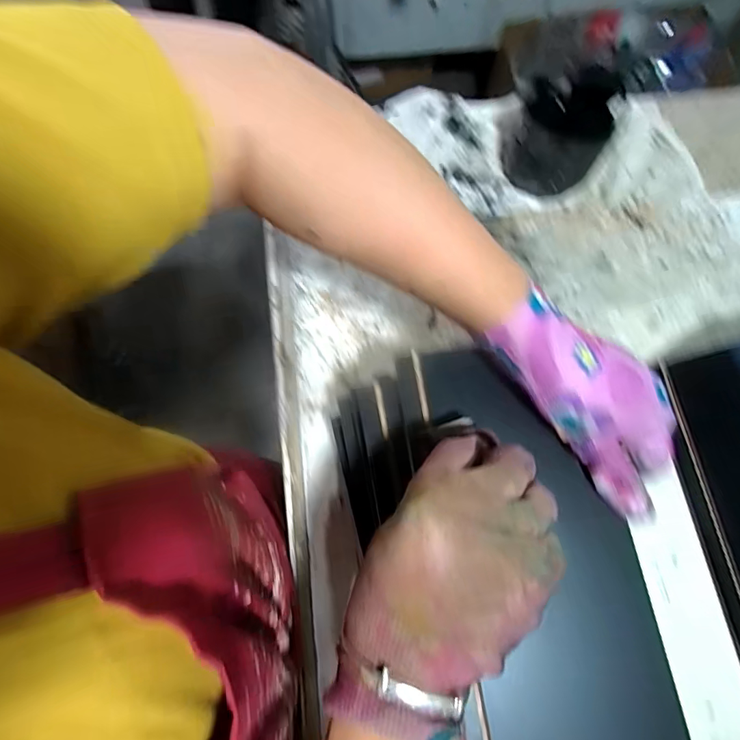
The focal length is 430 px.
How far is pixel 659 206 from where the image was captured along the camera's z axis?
0.505 meters

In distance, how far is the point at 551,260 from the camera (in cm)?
47.5

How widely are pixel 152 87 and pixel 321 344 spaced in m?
0.302

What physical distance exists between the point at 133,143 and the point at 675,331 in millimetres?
513

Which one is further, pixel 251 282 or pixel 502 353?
pixel 251 282

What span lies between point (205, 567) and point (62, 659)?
0.221ft

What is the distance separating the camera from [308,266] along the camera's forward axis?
1.530 ft

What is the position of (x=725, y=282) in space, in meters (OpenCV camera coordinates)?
(0.387, -0.095, 0.473)

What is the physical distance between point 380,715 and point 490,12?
161.5cm

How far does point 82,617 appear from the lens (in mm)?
152

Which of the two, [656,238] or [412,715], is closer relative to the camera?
[412,715]

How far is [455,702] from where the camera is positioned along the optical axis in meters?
0.181

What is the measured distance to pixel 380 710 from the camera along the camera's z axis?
0.175 meters

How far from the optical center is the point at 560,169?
18.27 inches

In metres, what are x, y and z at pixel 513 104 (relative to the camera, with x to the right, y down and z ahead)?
(0.170, -0.312, 0.511)

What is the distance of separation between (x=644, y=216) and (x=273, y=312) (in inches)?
17.27

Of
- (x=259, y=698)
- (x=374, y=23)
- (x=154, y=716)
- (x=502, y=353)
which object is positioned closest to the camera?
(x=154, y=716)

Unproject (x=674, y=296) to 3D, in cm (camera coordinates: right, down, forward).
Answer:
(33.2, -8.0, 47.2)

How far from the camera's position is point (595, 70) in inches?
17.74

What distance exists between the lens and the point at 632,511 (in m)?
0.269

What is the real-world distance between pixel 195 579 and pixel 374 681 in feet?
0.295

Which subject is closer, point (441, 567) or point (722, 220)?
point (441, 567)

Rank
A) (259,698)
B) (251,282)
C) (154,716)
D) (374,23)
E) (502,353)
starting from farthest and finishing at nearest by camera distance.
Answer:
(251,282) → (374,23) → (502,353) → (259,698) → (154,716)
